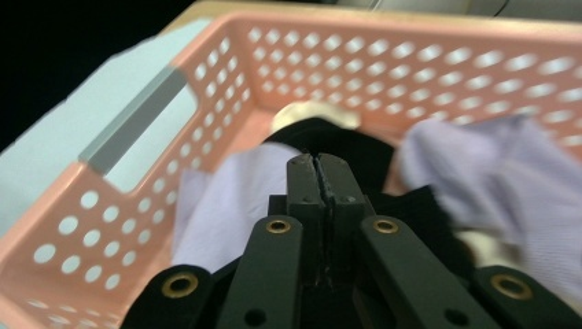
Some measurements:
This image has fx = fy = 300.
Tell me how far into the scene point (x=475, y=189) sits, measured from the camera. Reply in plain English. Answer: The picture puts point (x=475, y=189) at a depth of 0.159m.
Point to a lilac cloth, then give the depth in metres. Answer 'n/a' if you can't see it. Answer: (x=225, y=199), 0.177m
What's the range from the camera to the black cloth located at (x=357, y=147)? Reply in plain English. Answer 'n/a' if you can't see it. Answer: Looking through the camera, the black cloth located at (x=357, y=147) is about 0.183m away.
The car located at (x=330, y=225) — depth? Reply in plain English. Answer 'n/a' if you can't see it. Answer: n/a
